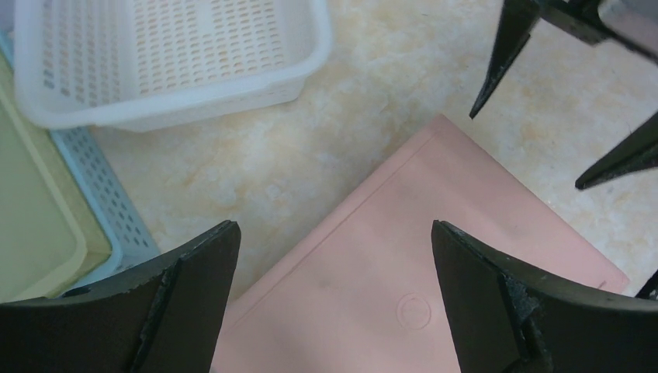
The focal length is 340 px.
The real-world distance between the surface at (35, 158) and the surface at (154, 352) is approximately 0.249 metres.
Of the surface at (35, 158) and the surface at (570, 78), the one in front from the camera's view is the surface at (35, 158).
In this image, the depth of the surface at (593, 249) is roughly 0.247 metres.
